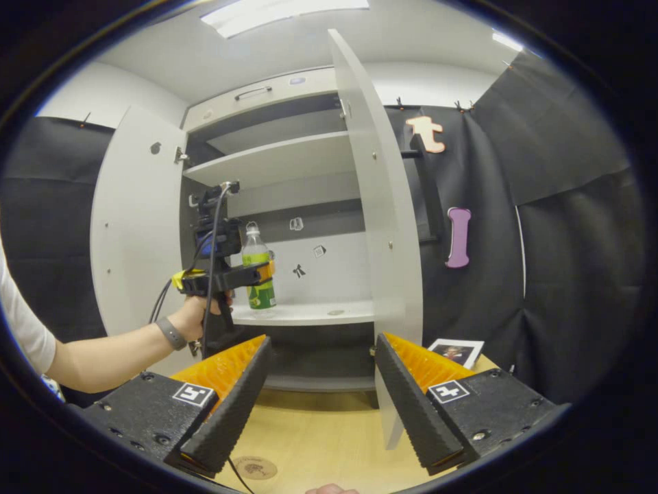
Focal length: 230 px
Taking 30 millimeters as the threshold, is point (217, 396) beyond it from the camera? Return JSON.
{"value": true}

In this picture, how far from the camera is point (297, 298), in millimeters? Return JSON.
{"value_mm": 712}

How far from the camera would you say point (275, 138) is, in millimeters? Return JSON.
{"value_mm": 640}

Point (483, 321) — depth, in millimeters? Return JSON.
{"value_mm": 792}

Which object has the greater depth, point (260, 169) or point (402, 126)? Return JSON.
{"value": "point (402, 126)"}

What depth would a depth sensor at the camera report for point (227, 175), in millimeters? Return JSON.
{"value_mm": 568}

